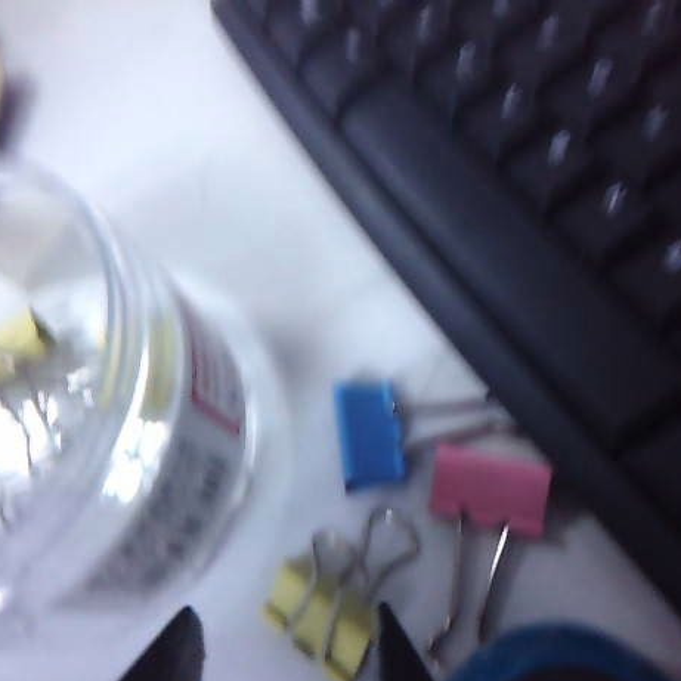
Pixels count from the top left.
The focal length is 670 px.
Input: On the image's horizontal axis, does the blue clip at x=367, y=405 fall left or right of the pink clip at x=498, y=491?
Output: left
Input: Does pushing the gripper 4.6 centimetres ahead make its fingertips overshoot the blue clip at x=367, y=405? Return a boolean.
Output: false
